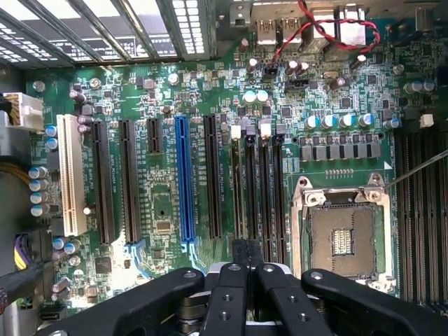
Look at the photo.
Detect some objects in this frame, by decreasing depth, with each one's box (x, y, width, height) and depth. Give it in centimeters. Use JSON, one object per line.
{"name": "green motherboard", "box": [27, 42, 415, 271], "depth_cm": 20.2}
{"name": "white power connector", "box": [4, 92, 40, 40], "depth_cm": 18.9}

